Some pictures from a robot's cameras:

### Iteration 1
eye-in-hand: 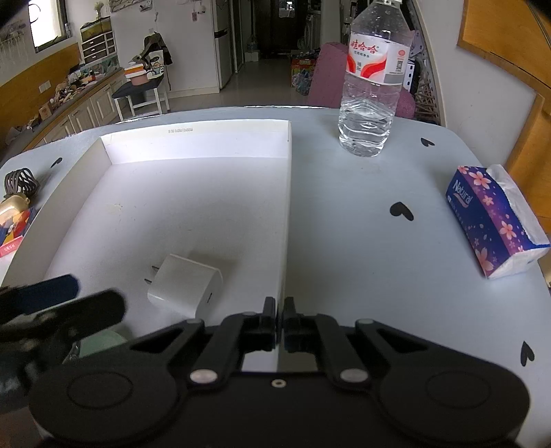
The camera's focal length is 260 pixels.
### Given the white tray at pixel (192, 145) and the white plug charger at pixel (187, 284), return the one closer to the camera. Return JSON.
{"value": "white plug charger"}

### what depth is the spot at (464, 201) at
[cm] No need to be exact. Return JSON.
{"value_cm": 22}

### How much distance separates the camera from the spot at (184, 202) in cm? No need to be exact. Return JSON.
{"value_cm": 25}


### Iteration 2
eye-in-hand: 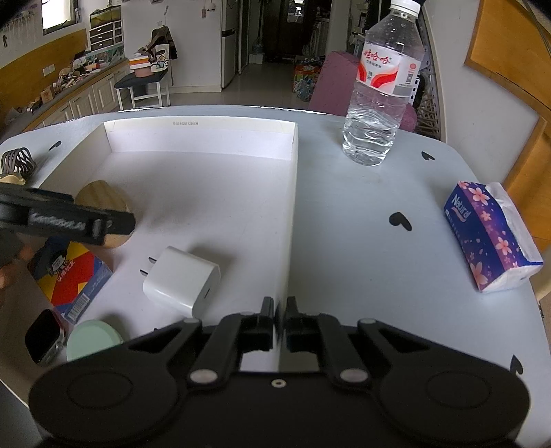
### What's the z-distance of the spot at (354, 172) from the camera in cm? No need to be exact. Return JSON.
{"value_cm": 30}

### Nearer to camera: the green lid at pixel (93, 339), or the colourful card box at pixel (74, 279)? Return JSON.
{"value": "green lid"}

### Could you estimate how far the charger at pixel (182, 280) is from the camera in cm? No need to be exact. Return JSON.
{"value_cm": 16}

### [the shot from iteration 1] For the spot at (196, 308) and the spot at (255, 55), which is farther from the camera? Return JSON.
{"value": "spot at (255, 55)"}

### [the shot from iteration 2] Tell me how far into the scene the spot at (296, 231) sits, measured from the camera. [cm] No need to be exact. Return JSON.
{"value_cm": 23}

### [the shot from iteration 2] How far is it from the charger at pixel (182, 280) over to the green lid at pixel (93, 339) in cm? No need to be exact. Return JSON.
{"value_cm": 8}

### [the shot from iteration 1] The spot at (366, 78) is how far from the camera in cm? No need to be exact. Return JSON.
{"value_cm": 22}

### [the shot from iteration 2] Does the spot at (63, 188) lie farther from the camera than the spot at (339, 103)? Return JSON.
{"value": false}

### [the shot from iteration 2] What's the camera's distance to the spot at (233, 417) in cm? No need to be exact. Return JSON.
{"value_cm": 4}

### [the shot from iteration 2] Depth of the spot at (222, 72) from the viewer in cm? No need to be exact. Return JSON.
{"value_cm": 218}

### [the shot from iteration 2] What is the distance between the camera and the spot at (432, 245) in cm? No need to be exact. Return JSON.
{"value_cm": 23}

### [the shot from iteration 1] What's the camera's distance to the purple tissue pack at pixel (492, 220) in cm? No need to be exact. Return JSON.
{"value_cm": 18}

